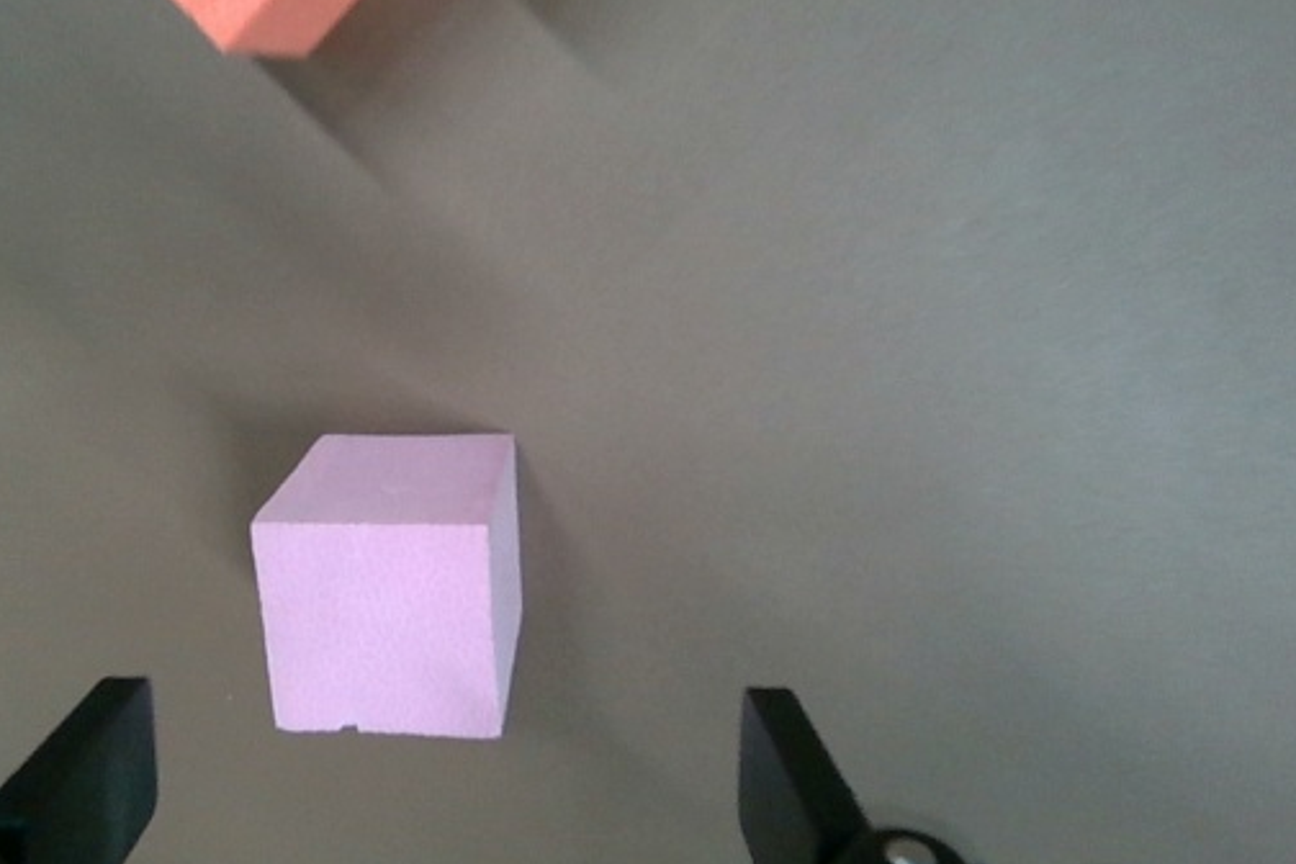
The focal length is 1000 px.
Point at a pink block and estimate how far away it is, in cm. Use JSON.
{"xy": [387, 549], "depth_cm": 23.7}
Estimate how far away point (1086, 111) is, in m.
0.25
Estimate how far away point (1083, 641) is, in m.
0.29
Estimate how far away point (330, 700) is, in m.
0.25
